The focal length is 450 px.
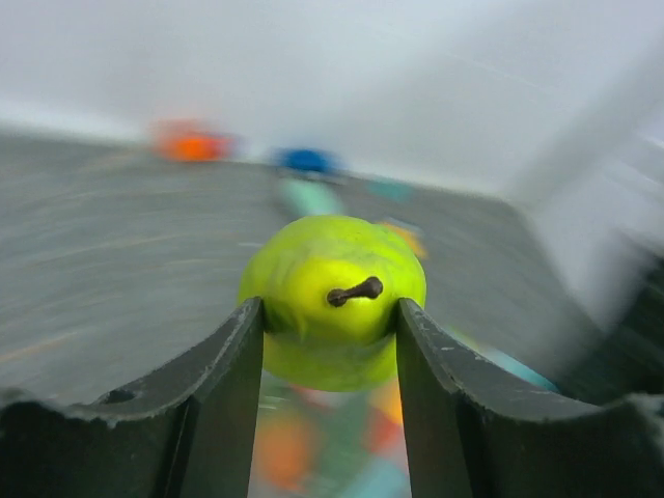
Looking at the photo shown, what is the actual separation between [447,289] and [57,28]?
61.6cm

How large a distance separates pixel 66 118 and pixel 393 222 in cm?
49.7

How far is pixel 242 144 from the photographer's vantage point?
708 millimetres

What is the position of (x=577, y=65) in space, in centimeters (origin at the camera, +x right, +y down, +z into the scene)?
(45.3, -33.8, 81.7)

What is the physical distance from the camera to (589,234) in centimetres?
83.3

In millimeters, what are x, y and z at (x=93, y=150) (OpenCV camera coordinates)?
(-305, -126, 575)

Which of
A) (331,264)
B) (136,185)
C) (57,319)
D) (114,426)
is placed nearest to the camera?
(114,426)

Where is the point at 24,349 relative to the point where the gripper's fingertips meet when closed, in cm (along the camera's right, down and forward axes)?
(-27.9, 7.2, 25.6)

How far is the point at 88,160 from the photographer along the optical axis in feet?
1.85

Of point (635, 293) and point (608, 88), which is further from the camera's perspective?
point (608, 88)

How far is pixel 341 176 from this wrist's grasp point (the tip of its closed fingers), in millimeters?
647

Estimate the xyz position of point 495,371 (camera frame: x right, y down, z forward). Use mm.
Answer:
(31, 24, 85)

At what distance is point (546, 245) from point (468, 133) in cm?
27.7

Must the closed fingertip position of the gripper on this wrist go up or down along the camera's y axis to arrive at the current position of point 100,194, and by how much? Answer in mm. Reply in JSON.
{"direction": "up", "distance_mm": 84}

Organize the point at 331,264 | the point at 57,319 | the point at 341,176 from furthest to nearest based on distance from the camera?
the point at 341,176
the point at 57,319
the point at 331,264

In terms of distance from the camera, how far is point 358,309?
0.13 m

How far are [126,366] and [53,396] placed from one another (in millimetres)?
64

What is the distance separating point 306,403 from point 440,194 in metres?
0.54

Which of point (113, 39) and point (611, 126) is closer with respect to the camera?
point (113, 39)

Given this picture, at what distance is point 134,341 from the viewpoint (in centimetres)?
45.2

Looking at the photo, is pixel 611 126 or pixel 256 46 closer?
pixel 256 46

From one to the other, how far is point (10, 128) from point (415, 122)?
2.006 ft

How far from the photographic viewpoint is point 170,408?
0.06 m

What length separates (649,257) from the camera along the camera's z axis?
22.8 cm

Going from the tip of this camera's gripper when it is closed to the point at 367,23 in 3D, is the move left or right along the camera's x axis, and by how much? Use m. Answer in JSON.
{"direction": "right", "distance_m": 0.049}

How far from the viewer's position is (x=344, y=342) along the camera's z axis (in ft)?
0.43

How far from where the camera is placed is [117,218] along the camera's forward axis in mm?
531
